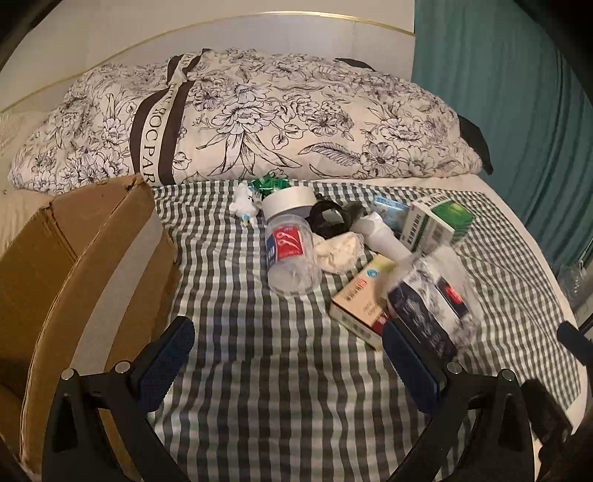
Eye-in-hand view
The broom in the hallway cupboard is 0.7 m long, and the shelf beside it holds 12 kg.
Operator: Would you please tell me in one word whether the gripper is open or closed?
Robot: Open
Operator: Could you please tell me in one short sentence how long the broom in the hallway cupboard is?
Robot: The broom in the hallway cupboard is 0.7 m long.
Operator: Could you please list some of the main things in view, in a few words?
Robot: Cardboard box, checked cloth, floral bedding, clear plastic jar, small cartons, teal curtain
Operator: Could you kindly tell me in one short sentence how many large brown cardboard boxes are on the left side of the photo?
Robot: There is one large brown cardboard box on the left.
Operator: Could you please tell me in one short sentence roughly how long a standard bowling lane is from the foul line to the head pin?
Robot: A standard bowling lane is 60 feet, or about 18.3 metres, from the foul line to the head pin.
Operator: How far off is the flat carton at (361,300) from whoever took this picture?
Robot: 22.3 centimeters
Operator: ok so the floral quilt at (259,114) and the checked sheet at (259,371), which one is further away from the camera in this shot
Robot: The floral quilt
